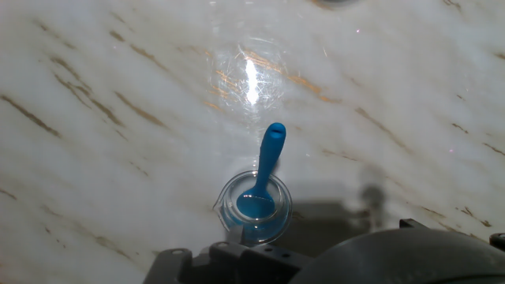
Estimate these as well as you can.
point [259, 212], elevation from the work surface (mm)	24
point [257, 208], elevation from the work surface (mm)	24
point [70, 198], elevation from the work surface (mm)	0
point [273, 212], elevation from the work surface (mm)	21
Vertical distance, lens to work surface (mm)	423
